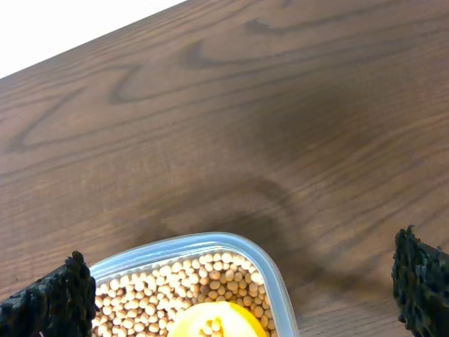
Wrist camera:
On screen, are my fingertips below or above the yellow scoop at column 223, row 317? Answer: above
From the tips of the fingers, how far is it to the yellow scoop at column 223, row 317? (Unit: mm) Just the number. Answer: 100
